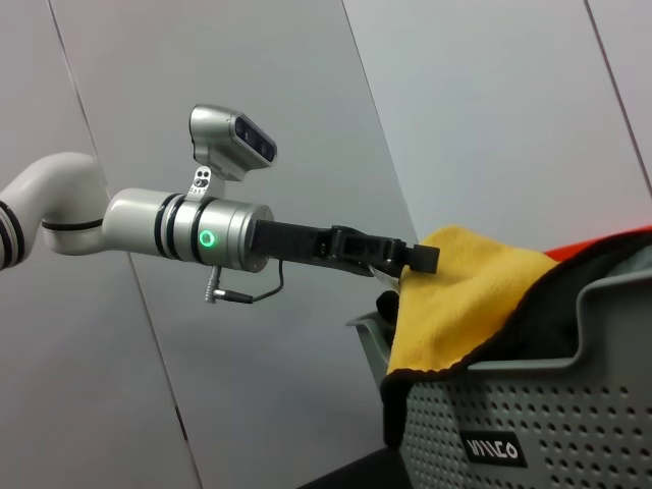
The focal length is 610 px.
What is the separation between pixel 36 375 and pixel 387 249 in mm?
441

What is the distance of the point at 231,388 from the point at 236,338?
59 millimetres

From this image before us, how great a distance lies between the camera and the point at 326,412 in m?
0.785

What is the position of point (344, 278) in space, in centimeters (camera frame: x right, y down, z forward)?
(1.6, 4.4, 82.5)

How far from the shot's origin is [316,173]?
2.726ft

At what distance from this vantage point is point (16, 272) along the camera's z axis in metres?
0.669

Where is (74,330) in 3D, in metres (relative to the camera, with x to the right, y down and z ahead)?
(-0.283, 0.093, 0.684)

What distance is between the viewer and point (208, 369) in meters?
0.735

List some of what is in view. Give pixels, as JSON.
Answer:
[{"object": "yellow towel", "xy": [458, 294]}]

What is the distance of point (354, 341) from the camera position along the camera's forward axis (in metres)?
0.815

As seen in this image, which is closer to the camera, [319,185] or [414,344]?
[414,344]

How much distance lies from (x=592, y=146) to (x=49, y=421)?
0.620m

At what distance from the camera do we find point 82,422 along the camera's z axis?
671 mm

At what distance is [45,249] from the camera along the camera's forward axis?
684mm

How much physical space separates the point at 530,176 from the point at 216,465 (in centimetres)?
48.2

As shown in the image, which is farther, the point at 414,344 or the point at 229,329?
the point at 229,329

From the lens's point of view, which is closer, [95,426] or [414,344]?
[414,344]

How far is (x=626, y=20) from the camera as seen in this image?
21.21 inches
